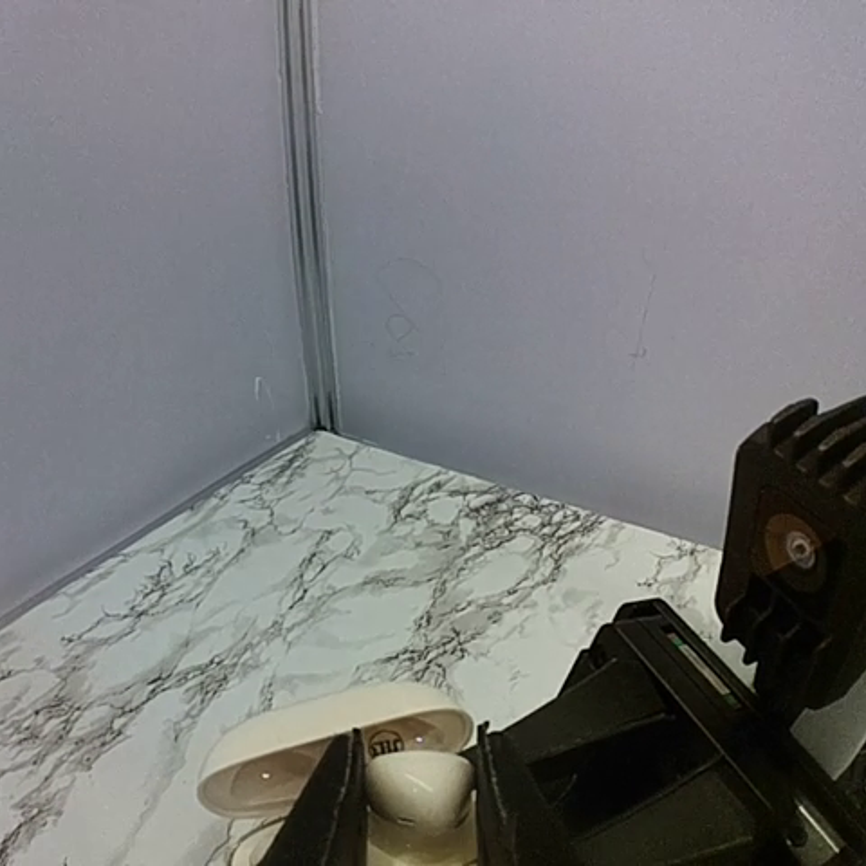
(1) Determine whether the gripper fingers lie to the left or right of the lid in image coordinates.
A. left
B. right
Solution: B
(2) right or left: where does the white earbud have to go to get to the lid?
A. right
B. left
Solution: B
